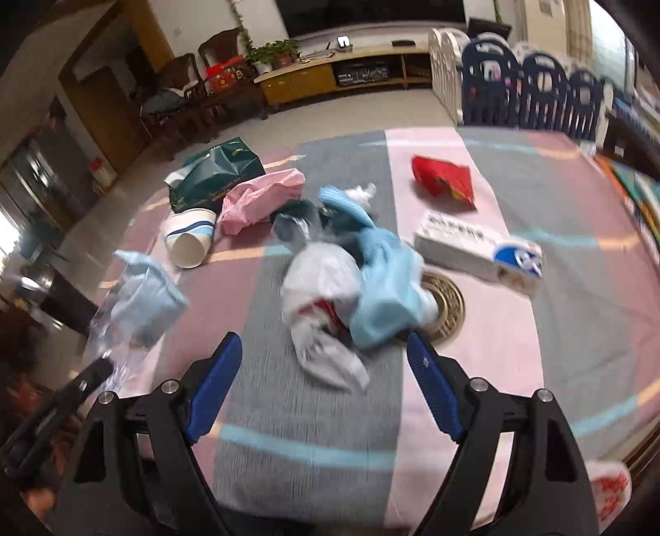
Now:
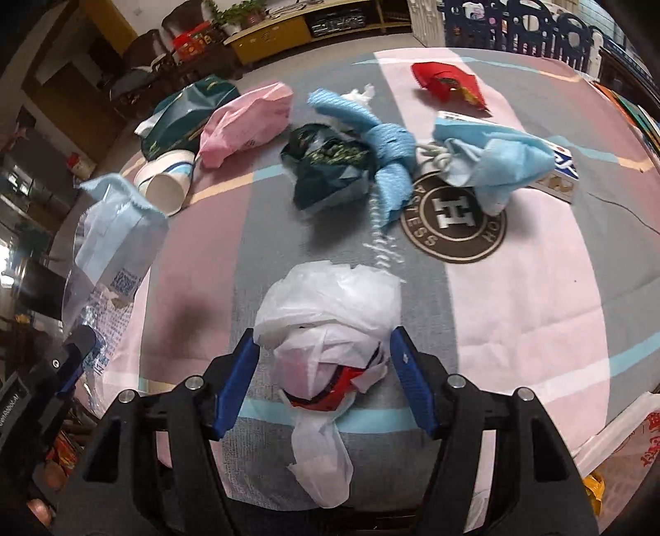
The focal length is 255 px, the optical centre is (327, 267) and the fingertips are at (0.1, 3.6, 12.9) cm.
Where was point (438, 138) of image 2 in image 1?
[415, 246]
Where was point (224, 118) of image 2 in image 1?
[245, 194]
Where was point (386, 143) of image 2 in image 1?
[374, 244]
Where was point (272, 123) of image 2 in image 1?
[286, 203]
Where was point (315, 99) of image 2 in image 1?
[323, 194]
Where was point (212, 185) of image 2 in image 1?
[229, 250]
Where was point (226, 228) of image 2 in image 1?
[238, 293]
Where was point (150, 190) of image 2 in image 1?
[176, 247]
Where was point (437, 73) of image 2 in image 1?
[431, 171]
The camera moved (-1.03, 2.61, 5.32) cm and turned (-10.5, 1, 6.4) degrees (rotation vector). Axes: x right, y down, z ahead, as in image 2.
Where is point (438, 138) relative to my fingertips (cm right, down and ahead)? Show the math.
Same point in image 1: (415, 246)
Lens distortion: too large to triangulate
Depth by eye: about 14.9 cm
Right of the camera: about 7.8 cm
Down from the camera: about -9.0 cm
From the fingertips = (right, down, depth) - fingertips = (7.8, -9.0, 14.9) - (0.1, 3.6, 12.9) = (7.7, -12.6, 2.0) cm
Is that point where the fingertips would close? no
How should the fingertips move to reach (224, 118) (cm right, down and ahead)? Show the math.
Same point in image 1: (245, 194)
Lens distortion: too large to triangulate
Depth by eye: about 21.4 cm
Right of the camera: about -10.6 cm
Down from the camera: about -15.4 cm
From the fingertips = (right, down, depth) - fingertips = (-10.6, -15.4, 21.4) - (0.1, 3.6, 12.9) = (-10.7, -19.0, 8.5) cm
Is that point where the fingertips would close? no
